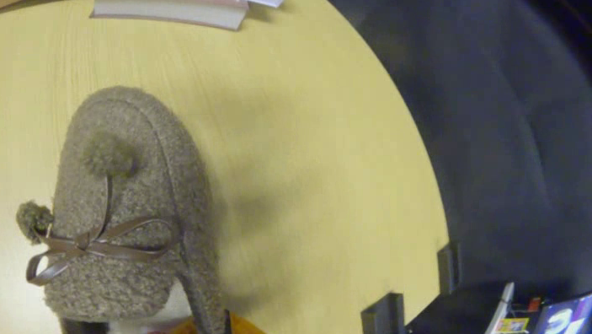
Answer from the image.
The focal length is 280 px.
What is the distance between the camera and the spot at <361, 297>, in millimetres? It's about 241 millimetres away.
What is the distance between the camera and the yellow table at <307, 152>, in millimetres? It's about 257 millimetres away.
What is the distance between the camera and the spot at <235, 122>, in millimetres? It's about 226 millimetres away.
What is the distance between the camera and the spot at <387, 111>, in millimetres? It's about 368 millimetres away.
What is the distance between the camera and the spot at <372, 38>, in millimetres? It's about 862 millimetres away.
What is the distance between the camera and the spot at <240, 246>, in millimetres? It's about 189 millimetres away.
